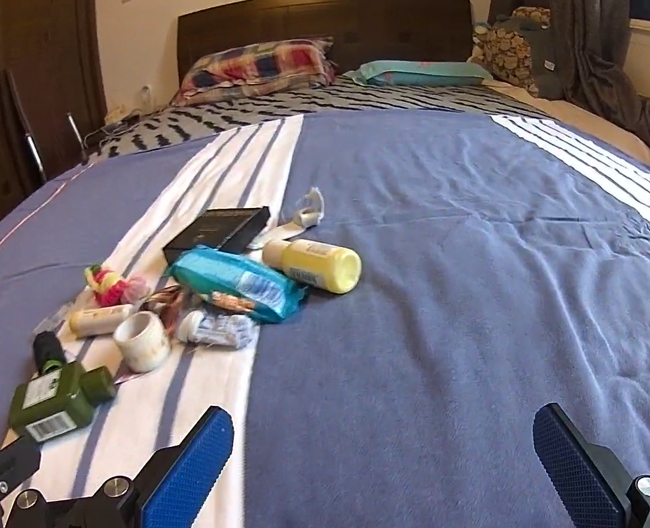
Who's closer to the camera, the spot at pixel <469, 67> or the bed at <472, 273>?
the bed at <472, 273>
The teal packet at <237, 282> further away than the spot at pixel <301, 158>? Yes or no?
no
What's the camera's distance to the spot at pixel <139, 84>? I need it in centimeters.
~171.6 cm
